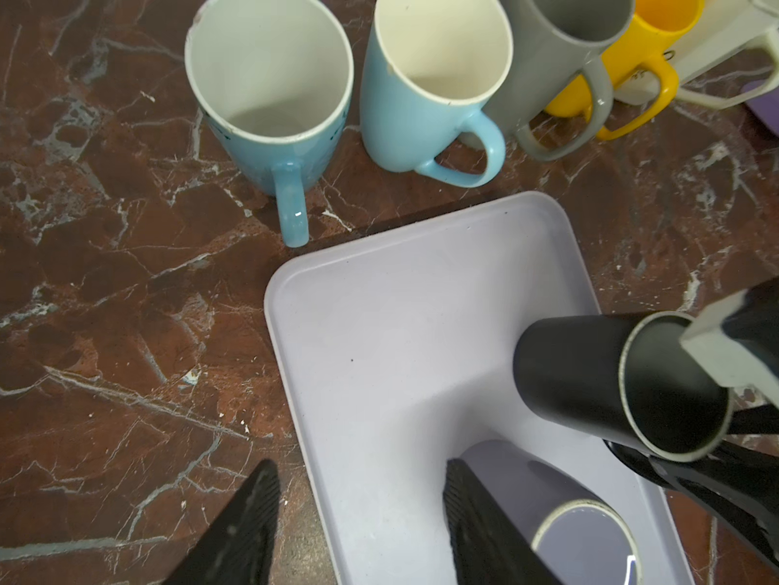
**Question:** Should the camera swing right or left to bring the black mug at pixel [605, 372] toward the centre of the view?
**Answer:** Right.

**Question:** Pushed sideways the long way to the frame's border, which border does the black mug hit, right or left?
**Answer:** Left.

